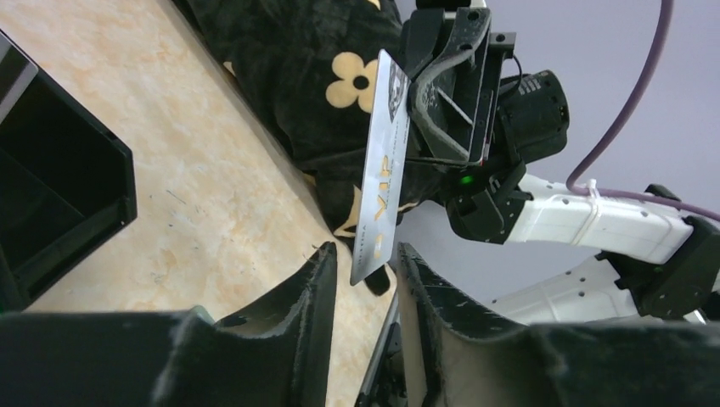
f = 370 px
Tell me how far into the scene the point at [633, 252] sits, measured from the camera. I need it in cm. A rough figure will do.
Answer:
38 centimeters
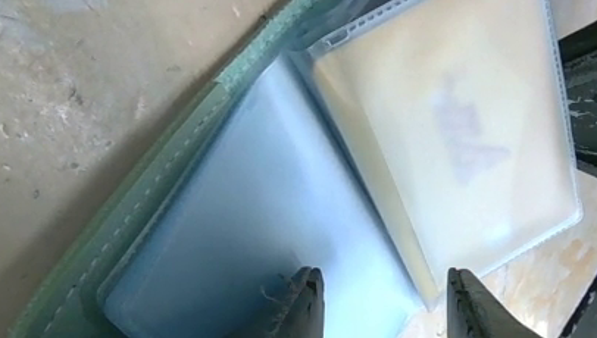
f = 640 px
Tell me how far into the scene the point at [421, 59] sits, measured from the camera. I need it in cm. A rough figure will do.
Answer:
14 centimeters
